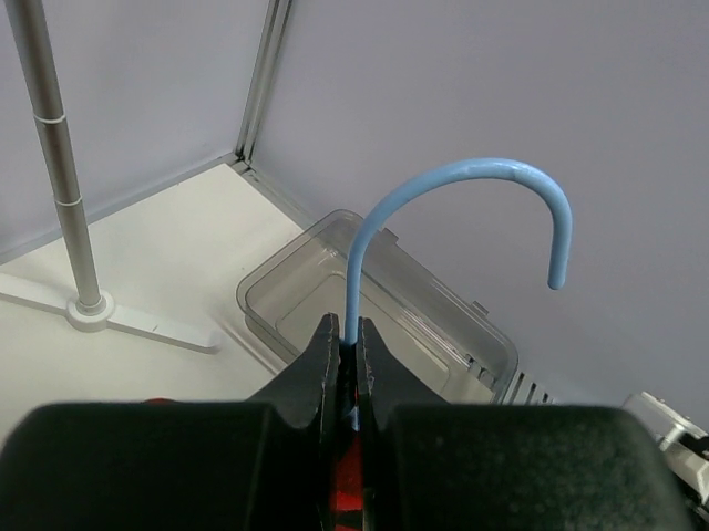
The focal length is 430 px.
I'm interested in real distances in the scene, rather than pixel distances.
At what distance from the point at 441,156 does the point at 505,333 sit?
1.154ft

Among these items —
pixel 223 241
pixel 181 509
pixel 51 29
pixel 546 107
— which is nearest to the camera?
pixel 181 509

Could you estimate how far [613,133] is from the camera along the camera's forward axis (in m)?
0.546

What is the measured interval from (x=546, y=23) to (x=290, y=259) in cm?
48.5

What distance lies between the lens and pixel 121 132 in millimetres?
641

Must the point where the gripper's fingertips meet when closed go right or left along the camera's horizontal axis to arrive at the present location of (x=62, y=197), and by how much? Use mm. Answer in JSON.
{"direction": "left", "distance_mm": 275}

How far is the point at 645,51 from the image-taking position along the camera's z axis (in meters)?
0.489

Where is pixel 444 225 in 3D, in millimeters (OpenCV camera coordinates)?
(156, -78, 761)

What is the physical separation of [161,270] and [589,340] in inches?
28.07

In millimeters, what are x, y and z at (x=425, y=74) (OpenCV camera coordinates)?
(105, -294, 647)

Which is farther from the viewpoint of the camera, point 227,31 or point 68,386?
point 227,31

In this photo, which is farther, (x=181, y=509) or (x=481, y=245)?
(x=481, y=245)

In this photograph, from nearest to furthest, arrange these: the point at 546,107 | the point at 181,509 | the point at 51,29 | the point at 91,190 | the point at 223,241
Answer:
the point at 181,509 < the point at 51,29 < the point at 546,107 < the point at 91,190 < the point at 223,241

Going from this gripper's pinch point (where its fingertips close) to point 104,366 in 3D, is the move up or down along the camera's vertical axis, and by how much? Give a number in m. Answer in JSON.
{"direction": "down", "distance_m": 0.112}

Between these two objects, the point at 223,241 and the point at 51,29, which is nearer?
the point at 51,29

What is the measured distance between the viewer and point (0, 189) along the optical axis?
55.0 cm

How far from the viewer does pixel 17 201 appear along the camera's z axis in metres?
0.581

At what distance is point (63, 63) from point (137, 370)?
15.51 inches

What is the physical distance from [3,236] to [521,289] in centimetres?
79.5

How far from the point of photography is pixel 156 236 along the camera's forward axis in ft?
2.373

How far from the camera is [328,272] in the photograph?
816mm

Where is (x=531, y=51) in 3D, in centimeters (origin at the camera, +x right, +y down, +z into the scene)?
(22.7, -28.3, 55.4)

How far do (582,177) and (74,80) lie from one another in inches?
26.49

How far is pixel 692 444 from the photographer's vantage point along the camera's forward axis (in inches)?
11.69

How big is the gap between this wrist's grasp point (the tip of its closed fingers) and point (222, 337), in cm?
54.0

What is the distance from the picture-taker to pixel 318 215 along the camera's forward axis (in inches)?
35.70

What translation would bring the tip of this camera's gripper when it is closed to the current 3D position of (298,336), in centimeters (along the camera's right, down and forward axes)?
(-9.3, 9.2, 56.6)
